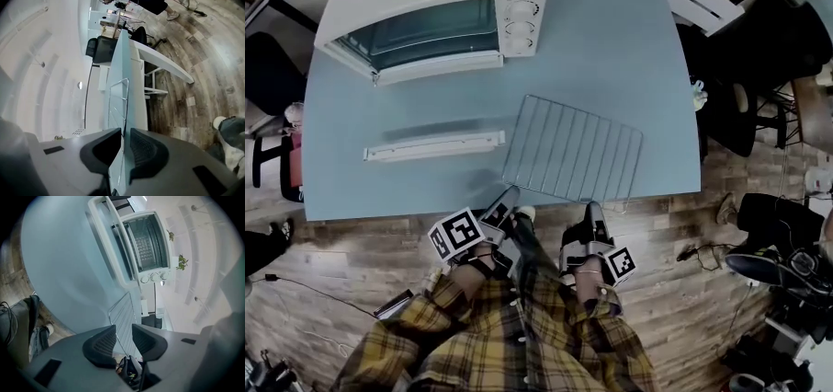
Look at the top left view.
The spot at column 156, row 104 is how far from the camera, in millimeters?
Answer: about 914 mm
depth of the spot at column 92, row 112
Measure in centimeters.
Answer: about 82.5 cm
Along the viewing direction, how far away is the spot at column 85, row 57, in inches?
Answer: about 126.4 in
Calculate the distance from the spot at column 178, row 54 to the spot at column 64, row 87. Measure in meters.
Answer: about 5.082 m
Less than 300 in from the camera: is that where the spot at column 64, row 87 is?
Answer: yep
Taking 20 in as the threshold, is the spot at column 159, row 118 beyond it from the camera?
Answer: yep
